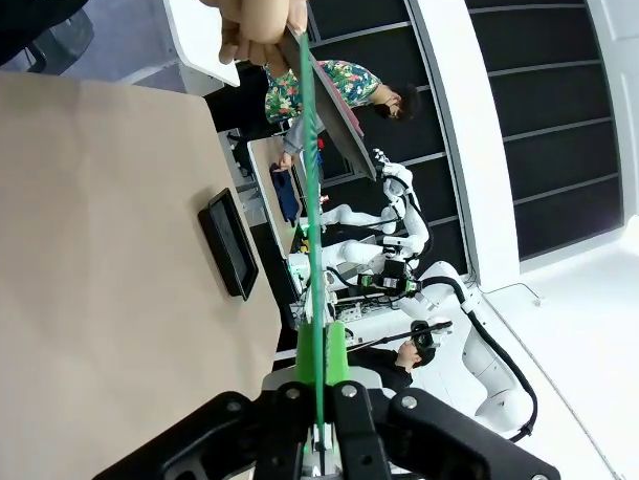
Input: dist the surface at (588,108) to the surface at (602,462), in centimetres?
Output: ~452.3 cm
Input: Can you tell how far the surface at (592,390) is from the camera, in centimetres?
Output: ~253.0 cm
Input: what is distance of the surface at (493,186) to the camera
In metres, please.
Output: ~4.350 m
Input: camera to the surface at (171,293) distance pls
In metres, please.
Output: ~0.464 m
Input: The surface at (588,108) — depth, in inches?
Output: ~164.1 in
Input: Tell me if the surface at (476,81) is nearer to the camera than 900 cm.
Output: yes
